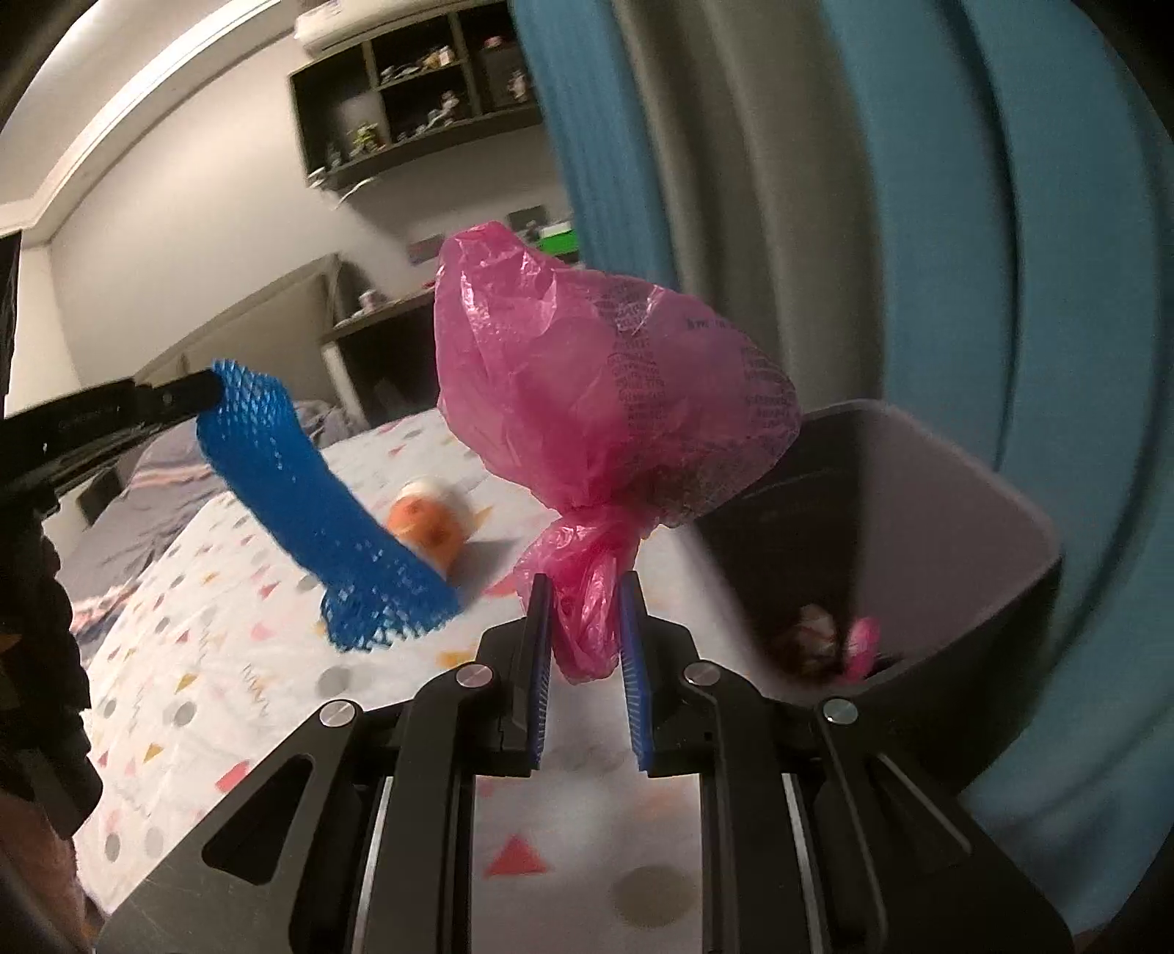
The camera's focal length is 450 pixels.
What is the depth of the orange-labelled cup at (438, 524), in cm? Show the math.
Actual size ≈ 6.6 cm
Edge pixels: (397, 495), (466, 544)
Size in the image = √((466 - 397)² + (544 - 495)²) = 85 px
Depth = focal length · actual size / size in the image = 450 · 6.6 / 85 = 34.9 cm
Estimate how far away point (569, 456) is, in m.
0.120
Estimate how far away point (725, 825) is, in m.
0.044
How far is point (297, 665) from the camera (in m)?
0.279
